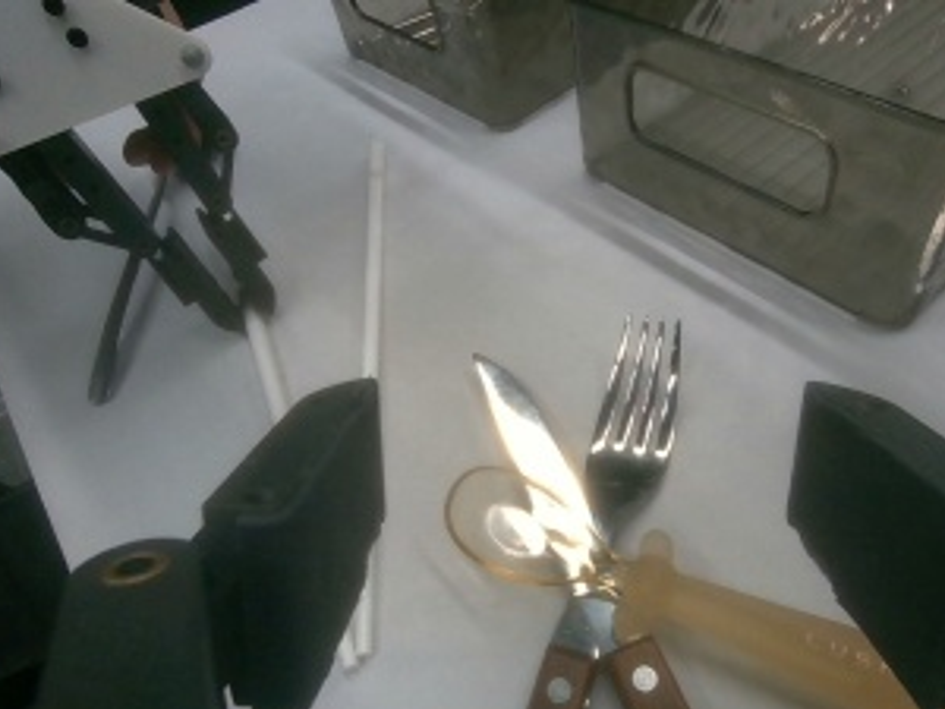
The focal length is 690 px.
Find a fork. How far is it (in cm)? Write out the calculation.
Location: (634, 423)
Edges: (601, 418), (673, 438)
Size in the image = √((673 − 601)² + (438 − 418)²) = 75 px
True size ≈ 2.3 cm
Depth = focal length × true size / size in the image = 690 × 2.3 / 75 = 21.2 cm
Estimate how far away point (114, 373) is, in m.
0.27
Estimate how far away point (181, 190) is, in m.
0.34
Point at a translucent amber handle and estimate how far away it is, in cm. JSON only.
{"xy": [807, 653], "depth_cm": 15.3}
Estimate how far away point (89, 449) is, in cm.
24.4
